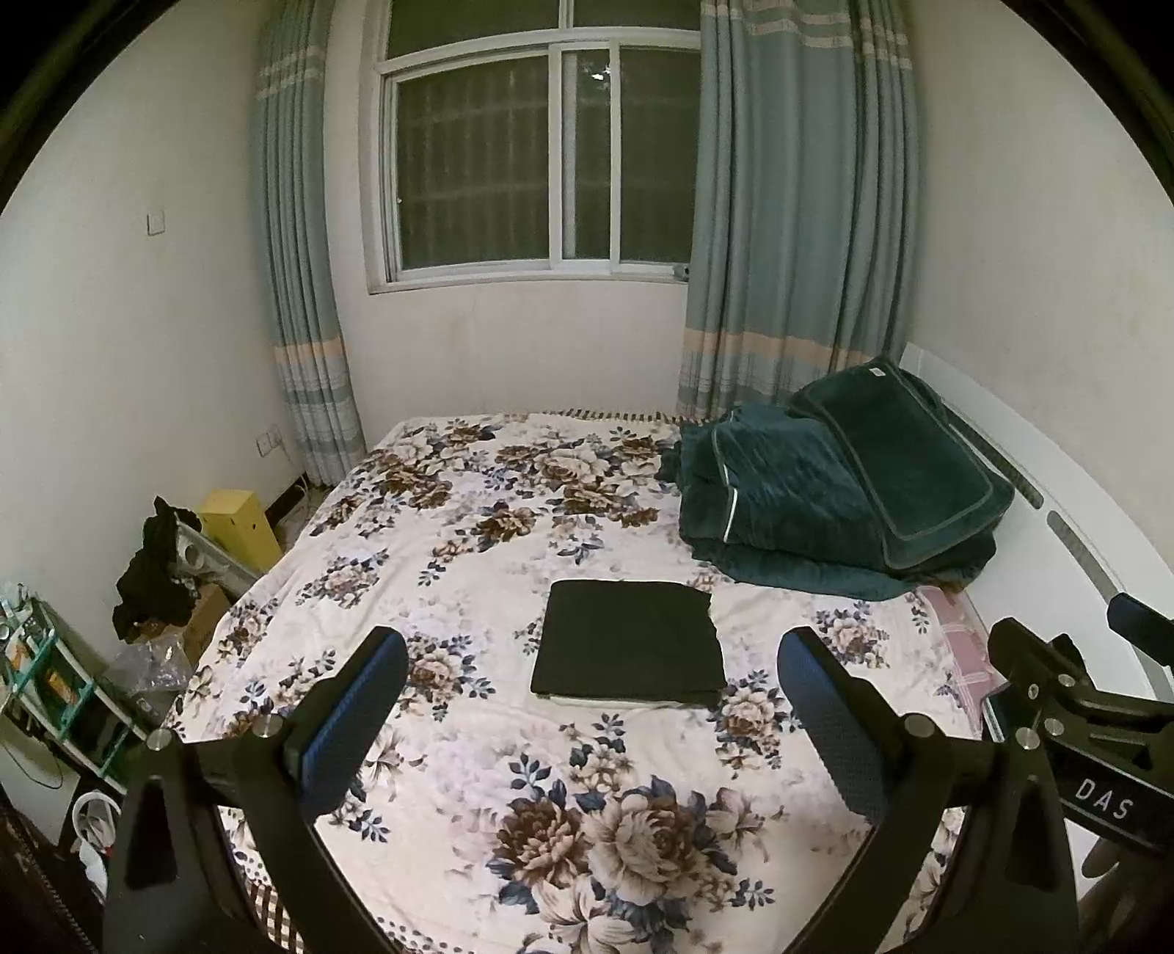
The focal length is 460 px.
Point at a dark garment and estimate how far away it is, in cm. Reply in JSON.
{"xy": [613, 637], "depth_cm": 78.0}
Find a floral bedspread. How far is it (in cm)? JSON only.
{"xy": [503, 820], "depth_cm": 49.7}
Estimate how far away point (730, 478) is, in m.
0.946
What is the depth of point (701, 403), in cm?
154.8
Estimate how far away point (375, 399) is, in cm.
177.3
